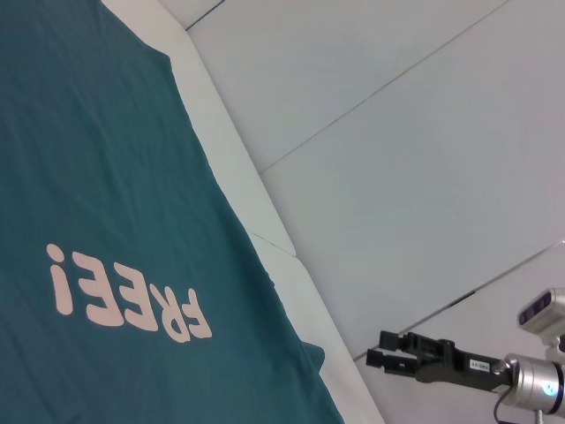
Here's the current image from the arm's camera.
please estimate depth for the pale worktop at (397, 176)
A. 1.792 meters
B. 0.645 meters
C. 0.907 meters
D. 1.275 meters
C.
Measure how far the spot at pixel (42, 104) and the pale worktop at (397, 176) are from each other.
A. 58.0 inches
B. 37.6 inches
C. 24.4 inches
C.
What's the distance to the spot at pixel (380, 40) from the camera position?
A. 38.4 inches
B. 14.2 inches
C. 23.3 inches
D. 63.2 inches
A.
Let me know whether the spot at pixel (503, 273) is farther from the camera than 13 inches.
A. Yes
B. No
A.
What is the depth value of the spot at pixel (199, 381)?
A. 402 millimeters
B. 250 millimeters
A.
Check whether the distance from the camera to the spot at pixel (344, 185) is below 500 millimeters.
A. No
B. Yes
A.
